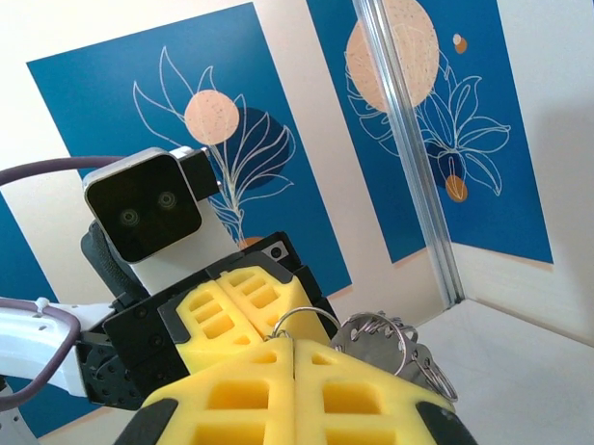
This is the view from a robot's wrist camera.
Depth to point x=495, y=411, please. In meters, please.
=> Maybe 0.561 meters.
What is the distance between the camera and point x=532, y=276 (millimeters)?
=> Its depth is about 696 millimeters.
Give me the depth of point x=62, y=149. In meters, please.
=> Roughly 0.645 meters.
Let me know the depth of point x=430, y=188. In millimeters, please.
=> Roughly 855 millimeters.
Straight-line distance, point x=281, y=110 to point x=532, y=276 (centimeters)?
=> roughly 57.0 centimeters
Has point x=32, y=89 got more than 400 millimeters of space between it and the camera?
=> yes
